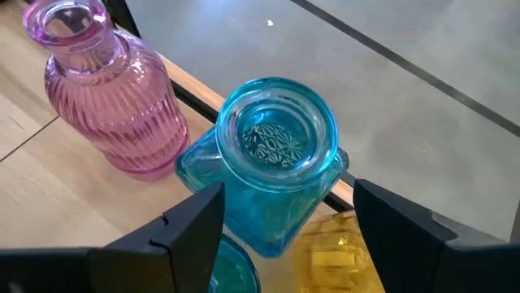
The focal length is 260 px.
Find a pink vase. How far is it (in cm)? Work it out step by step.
Pixel: (107, 80)
Opposite edges: (69, 123), (142, 43)
Span in the image = sqrt((142 - 69)**2 + (123 - 43)**2) = 108 px
True span ~ 5.5 cm
Distance from the camera = focal length * true span / span in the image = 260 * 5.5 / 108 = 13.2 cm
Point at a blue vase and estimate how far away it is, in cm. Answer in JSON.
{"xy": [268, 151], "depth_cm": 10.3}
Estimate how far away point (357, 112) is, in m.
1.359
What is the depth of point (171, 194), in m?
0.208
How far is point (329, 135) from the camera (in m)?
0.103
